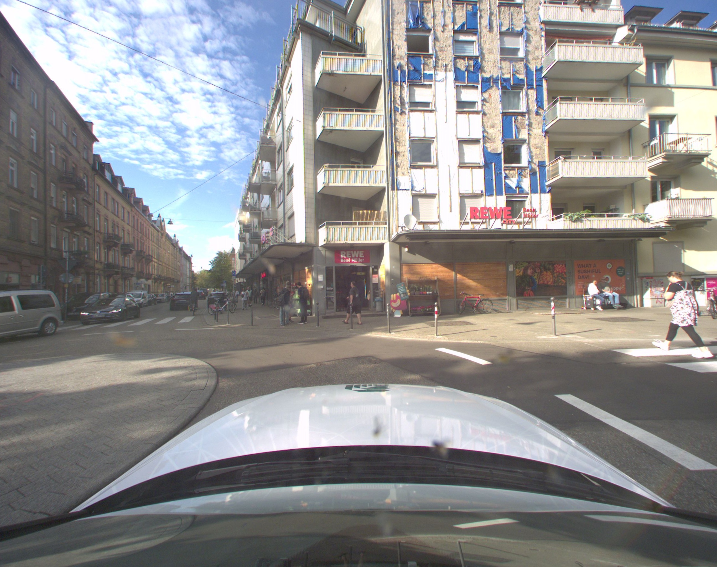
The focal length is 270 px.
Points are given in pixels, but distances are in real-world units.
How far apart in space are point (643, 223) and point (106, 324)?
27436 mm

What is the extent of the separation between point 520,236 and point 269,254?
13267mm

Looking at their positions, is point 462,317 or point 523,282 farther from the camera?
point 523,282

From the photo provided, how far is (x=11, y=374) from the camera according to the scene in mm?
4868

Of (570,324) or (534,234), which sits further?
(534,234)

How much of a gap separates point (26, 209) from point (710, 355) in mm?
34814

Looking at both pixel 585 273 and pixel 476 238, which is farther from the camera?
pixel 585 273

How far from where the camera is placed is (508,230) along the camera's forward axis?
11185 mm

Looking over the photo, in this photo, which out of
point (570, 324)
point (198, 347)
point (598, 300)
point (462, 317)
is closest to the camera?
point (198, 347)

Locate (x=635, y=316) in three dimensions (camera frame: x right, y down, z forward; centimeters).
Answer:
(1060, 134, 1045)

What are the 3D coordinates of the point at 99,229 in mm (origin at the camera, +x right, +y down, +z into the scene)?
(-31102, -6023, 31573)

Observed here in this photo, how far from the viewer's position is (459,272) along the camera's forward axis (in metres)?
13.1

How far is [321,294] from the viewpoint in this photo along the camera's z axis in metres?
13.6

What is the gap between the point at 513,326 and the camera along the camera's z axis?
348 inches

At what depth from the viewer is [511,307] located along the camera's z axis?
13.2 meters

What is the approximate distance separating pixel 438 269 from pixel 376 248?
3.28 metres

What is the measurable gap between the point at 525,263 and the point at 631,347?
7.89 metres

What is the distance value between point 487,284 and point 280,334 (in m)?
9.93

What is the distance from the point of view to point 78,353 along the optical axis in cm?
684

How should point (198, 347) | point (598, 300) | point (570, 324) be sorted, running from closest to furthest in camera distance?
point (198, 347)
point (570, 324)
point (598, 300)

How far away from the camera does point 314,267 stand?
1354cm

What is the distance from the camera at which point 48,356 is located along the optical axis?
6.63 m

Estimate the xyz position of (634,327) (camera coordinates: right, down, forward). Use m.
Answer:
(8.34, 1.40, 8.24)
